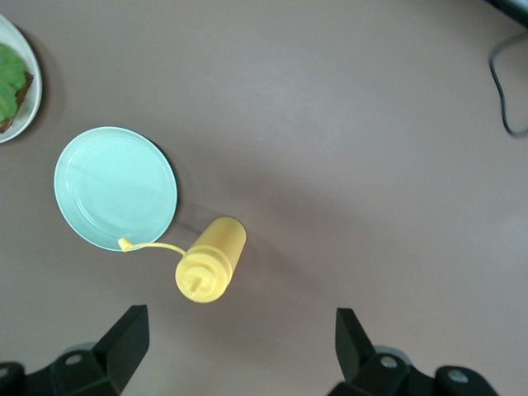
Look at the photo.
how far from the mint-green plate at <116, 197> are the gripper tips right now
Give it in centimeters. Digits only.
42.9
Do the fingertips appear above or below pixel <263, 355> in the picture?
above
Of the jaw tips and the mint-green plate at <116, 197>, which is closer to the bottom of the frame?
the jaw tips
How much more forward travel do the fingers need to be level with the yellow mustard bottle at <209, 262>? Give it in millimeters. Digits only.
197
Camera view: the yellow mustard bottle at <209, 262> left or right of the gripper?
left
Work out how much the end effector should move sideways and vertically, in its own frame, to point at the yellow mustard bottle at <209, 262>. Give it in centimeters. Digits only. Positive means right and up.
(-5.1, -3.5)
